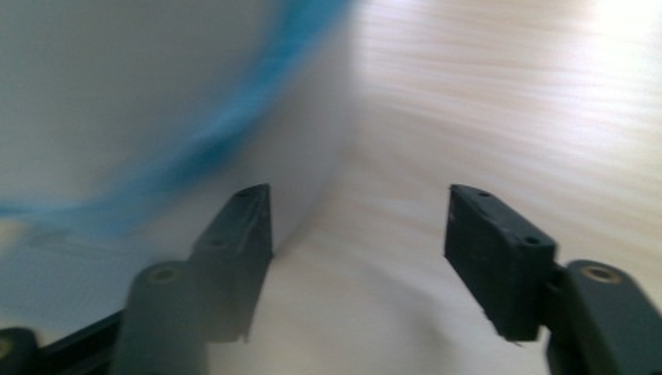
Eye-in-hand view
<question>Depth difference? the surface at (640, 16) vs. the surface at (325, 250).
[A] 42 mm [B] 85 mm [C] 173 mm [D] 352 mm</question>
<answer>B</answer>
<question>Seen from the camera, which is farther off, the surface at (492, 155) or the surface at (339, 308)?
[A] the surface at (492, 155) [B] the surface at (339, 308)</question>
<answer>A</answer>
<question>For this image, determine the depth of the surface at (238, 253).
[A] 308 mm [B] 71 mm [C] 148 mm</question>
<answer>B</answer>
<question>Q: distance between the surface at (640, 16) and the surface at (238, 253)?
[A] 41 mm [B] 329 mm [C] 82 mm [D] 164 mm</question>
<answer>B</answer>
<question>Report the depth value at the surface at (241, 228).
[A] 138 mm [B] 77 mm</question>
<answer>B</answer>
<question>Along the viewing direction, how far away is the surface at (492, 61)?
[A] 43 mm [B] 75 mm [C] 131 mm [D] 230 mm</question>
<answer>D</answer>
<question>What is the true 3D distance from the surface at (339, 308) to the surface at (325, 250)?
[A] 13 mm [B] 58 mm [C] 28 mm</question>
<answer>C</answer>
